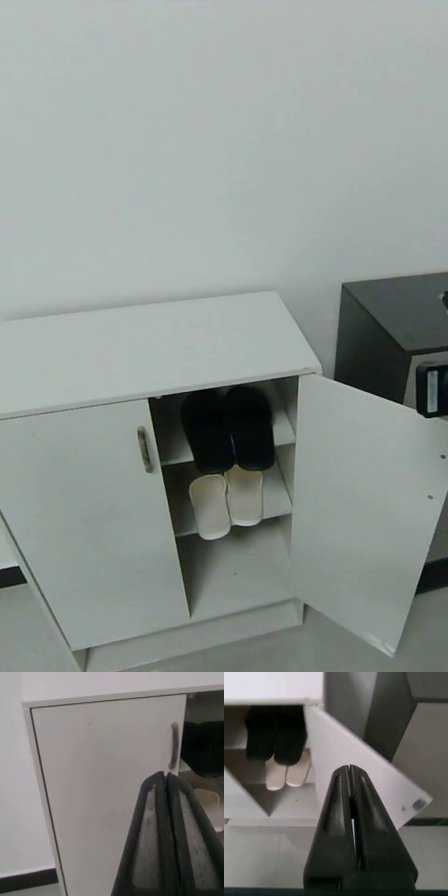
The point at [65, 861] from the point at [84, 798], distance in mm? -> 172
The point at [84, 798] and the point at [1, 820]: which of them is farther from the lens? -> point at [1, 820]
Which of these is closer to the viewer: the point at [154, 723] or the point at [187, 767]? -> point at [154, 723]
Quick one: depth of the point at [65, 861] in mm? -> 745
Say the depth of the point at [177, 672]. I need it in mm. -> 622
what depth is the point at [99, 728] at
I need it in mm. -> 577
